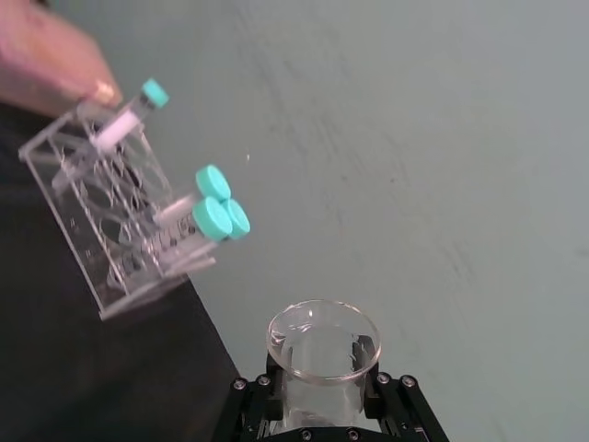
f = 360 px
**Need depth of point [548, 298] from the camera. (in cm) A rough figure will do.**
I'd estimate 58 cm.

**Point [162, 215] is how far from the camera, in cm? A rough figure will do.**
That's 32 cm.

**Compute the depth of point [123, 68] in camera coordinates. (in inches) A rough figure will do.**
Somewhere near 30 in.

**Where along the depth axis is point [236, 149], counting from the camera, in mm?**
Roughly 706 mm.

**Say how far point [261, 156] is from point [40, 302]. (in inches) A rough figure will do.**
It's about 19 in.

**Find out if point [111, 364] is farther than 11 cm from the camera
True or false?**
True.

